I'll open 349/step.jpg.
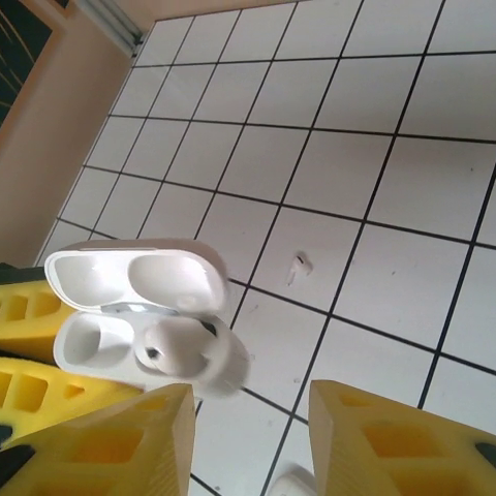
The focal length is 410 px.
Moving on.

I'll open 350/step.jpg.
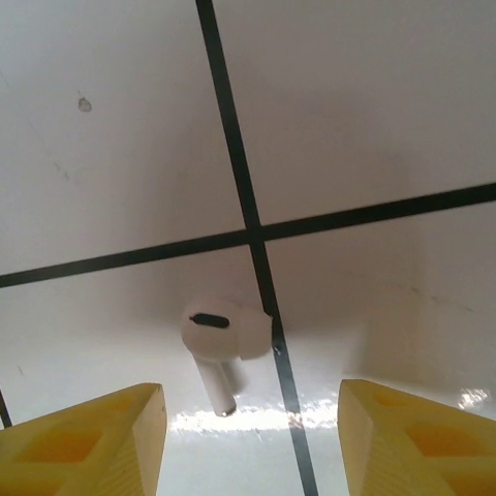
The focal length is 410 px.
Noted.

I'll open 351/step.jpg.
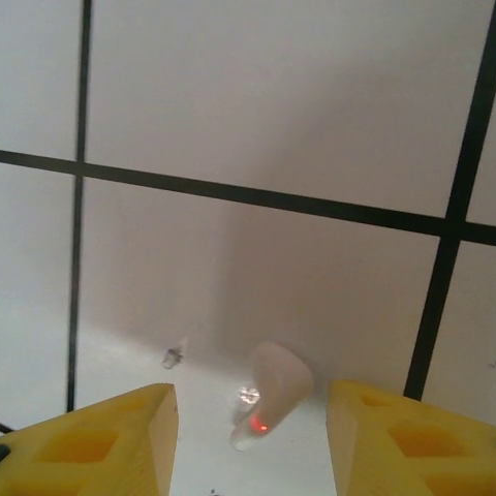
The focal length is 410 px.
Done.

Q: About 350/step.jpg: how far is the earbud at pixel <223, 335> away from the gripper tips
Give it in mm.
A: Close to 20 millimetres.
